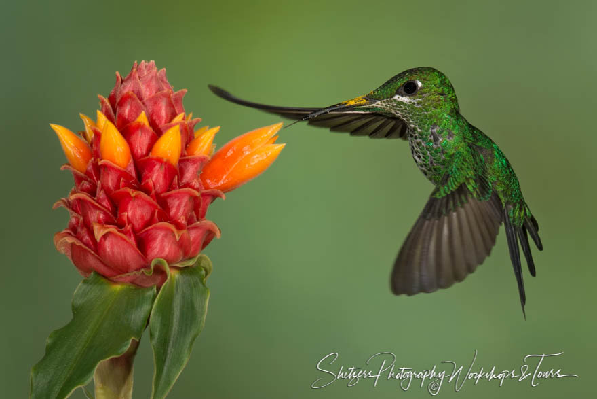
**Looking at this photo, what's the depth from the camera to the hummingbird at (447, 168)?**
approx. 40.6 centimeters

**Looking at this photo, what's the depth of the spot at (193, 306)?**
approx. 34.1 centimeters

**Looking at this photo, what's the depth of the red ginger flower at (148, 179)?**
approx. 34.3 centimeters

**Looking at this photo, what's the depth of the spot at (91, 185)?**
approx. 34.9 centimeters

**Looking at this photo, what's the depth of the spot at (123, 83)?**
approx. 35.1 centimeters

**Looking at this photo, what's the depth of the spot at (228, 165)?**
approx. 35.8 centimeters

